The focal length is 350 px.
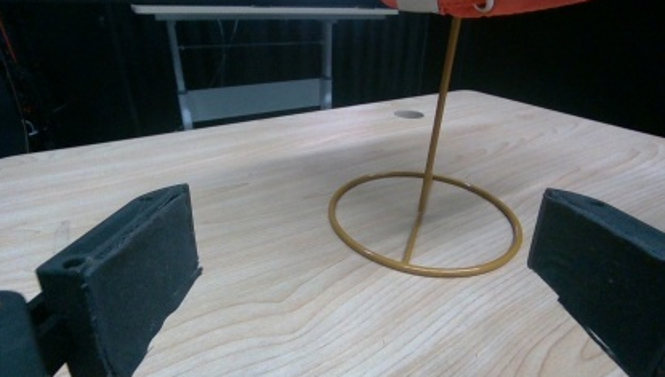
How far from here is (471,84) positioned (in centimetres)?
161.4

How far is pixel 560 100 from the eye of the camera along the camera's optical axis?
1.40 metres

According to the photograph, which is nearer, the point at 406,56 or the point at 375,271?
the point at 375,271

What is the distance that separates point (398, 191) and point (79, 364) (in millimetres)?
307

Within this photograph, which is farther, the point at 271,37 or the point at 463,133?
the point at 271,37

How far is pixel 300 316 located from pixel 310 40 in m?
2.17

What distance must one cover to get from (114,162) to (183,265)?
14.89 inches

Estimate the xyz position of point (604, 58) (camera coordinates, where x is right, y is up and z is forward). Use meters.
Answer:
(0.971, 0.463, 1.236)

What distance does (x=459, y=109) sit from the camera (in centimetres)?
61.9

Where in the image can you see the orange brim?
(486, 2)

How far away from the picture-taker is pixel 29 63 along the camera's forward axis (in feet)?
4.99

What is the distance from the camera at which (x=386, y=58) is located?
102.83 inches

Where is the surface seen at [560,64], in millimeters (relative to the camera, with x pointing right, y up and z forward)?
(899, 487, 1368)

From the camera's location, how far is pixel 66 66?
1.47m

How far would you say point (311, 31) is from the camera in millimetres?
2104

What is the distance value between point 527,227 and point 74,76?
1823 mm

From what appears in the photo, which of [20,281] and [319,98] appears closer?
[20,281]

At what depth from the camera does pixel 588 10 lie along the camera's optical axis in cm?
124.8
